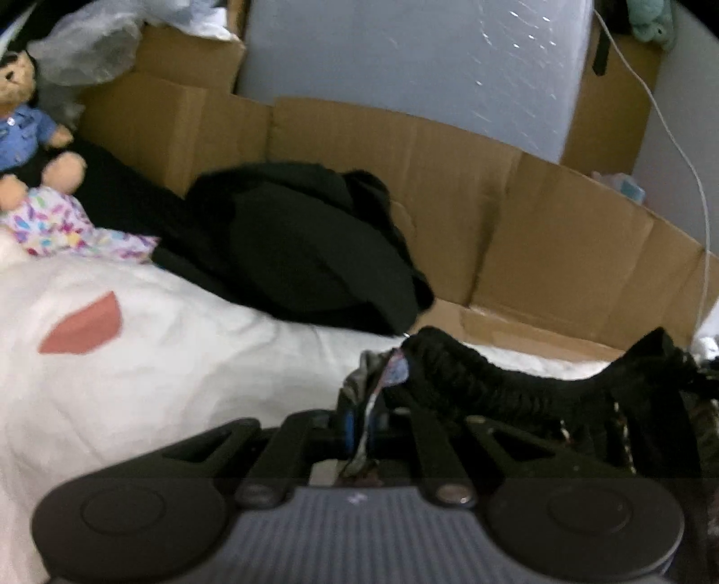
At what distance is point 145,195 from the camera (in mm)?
347

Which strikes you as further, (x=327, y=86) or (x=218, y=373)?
(x=327, y=86)

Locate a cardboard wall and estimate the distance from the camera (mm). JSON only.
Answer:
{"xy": [494, 202], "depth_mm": 335}

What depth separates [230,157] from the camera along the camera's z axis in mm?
362

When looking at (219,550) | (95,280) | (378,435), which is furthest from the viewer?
(95,280)

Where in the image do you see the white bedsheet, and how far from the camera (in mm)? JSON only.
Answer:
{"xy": [134, 359], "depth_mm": 198}

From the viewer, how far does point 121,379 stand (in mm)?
185

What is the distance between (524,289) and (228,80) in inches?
17.75

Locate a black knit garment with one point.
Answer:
[508, 382]

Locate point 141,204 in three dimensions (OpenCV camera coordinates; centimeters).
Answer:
(-27.1, -14.2, 34.0)

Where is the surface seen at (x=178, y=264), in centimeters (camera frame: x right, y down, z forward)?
(-17.4, -5.1, 29.2)

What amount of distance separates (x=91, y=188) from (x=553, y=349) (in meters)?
0.650

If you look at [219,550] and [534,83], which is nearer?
[219,550]

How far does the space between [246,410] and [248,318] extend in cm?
9.3

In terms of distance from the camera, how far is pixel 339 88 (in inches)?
12.91

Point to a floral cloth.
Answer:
(67,224)

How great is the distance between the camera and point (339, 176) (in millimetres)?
315

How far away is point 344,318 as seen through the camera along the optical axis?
0.299 m

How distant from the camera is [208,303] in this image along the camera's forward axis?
27.0cm

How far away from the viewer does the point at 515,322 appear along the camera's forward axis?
15.96 inches

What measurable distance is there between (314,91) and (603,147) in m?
0.578
